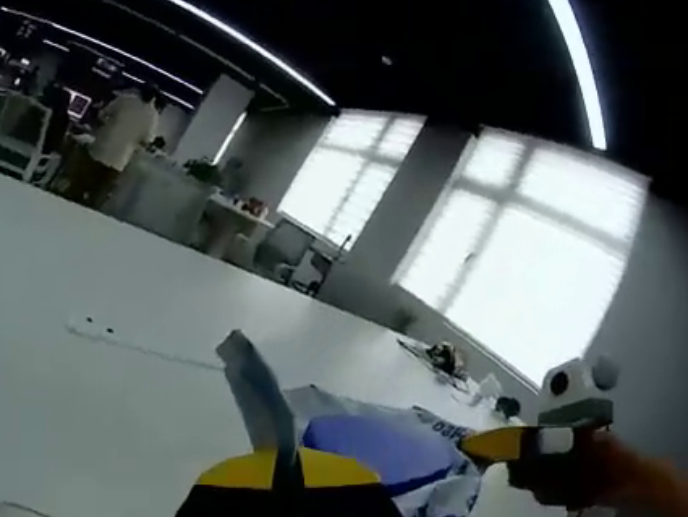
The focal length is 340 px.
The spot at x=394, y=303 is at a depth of 298 centimeters.
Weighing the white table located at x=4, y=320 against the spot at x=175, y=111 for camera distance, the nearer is the white table located at x=4, y=320.
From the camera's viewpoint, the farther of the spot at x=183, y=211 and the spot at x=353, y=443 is the spot at x=183, y=211.
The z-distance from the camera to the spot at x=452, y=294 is 267 centimeters.
